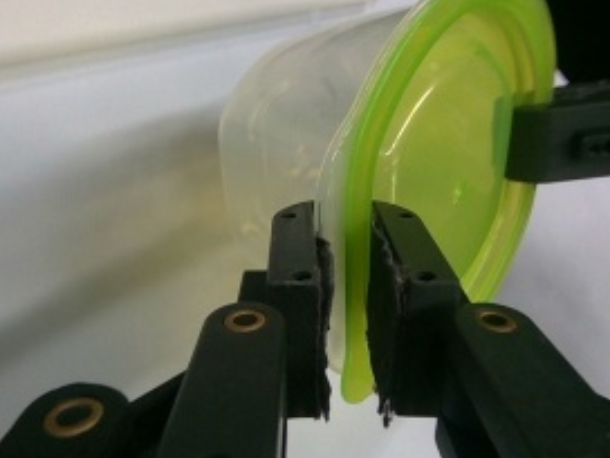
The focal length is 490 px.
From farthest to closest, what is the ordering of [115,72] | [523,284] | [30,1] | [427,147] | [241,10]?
[523,284], [241,10], [115,72], [30,1], [427,147]

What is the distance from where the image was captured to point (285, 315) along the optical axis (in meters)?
0.079

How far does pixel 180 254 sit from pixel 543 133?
0.395 ft

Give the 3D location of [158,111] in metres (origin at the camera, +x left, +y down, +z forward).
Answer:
(0.058, -0.046, 0.190)

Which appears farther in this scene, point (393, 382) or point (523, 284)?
point (523, 284)

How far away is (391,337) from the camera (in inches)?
3.24

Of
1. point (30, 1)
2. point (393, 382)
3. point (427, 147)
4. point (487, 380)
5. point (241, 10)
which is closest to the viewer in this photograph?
point (487, 380)

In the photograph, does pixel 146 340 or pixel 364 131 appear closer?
pixel 364 131

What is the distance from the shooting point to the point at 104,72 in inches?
7.27

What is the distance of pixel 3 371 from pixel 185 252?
6.4 cm

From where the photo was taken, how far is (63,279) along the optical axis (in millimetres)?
144

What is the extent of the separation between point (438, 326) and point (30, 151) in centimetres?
14.2

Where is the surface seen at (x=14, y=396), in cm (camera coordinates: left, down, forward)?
(7.6, 4.4, 12.5)

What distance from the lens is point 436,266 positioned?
82mm

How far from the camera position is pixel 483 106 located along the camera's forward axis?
0.462 feet

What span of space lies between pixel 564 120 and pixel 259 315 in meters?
0.114

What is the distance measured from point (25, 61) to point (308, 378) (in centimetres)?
14.6

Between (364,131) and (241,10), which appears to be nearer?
(364,131)

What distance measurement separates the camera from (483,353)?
0.215ft

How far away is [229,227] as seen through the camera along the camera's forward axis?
0.602ft

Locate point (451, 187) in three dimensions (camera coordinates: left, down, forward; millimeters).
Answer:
(-44, -12, 147)

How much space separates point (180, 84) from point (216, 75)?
20mm

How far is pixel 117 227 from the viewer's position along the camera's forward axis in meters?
0.160
